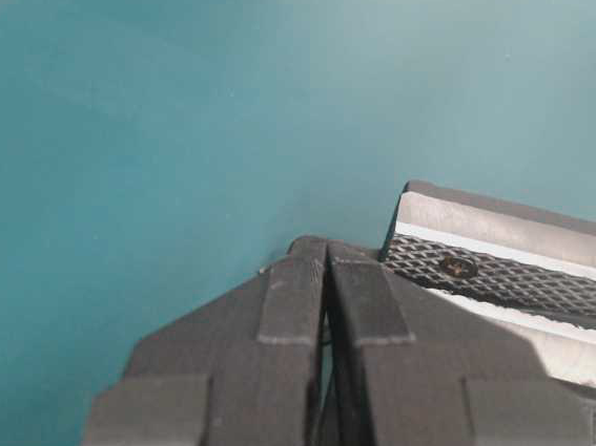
Between the spot at pixel <43, 151> and the spot at pixel <488, 97>, which is at greater depth?
=> the spot at pixel <488, 97>
How far into the scene is the spot at pixel <142, 245>, counting from the camera, in millimetres?
=> 241 mm
Depth to the spot at pixel <475, 191>, please. (in millimetres)
=> 275 mm
What is the depth value of the spot at pixel <8, 154>, in millimetres?
=> 257 mm
Quick one: depth of the spot at pixel <319, 217>, in millimetres?
=> 258 mm
